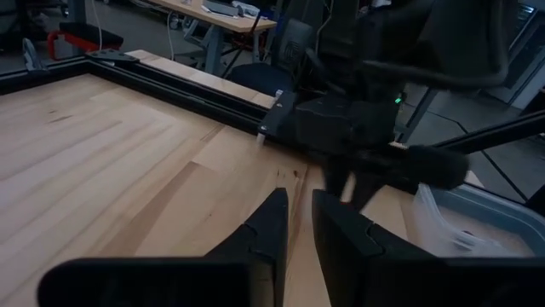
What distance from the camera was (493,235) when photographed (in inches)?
14.95

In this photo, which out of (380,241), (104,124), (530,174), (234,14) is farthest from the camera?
(530,174)

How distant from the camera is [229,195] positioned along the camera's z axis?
0.31m

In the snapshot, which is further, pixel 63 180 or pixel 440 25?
pixel 63 180

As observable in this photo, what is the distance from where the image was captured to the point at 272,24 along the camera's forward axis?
2.05 m

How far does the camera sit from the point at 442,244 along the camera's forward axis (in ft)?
0.99

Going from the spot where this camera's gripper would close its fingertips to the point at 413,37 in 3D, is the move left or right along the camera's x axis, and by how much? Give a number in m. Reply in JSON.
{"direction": "right", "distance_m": 0.081}

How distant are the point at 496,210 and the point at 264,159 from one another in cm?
32.9

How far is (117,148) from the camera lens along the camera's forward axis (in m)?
0.32

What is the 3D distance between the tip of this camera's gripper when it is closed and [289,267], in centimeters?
16.5

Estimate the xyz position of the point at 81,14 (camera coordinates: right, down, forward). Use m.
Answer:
(-1.621, -1.190, 2.290)

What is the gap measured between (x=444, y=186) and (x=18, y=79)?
50.1 cm

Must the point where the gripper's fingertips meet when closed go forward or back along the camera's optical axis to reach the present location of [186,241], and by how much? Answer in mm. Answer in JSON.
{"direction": "forward", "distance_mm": 134}

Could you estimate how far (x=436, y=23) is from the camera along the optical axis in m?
0.17

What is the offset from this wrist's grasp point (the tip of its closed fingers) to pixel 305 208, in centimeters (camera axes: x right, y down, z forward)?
(2.7, 4.3, 21.6)

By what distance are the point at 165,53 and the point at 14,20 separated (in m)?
1.13

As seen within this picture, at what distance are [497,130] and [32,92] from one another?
2.016 feet

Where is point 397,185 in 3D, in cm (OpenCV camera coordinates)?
(18.9, 4.5, 42.2)

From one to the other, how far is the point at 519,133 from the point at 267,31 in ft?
7.11

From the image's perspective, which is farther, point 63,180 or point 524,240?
point 524,240

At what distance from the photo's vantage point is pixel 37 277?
187 mm

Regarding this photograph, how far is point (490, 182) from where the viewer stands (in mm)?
2523

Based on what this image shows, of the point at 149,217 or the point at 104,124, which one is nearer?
the point at 149,217

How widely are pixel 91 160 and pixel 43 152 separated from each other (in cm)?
4.6

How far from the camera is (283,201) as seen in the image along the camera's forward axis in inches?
3.57

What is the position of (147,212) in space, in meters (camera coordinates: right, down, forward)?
(-0.119, 0.053, 0.258)

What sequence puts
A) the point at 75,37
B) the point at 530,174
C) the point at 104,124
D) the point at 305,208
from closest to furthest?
the point at 305,208 < the point at 104,124 < the point at 75,37 < the point at 530,174
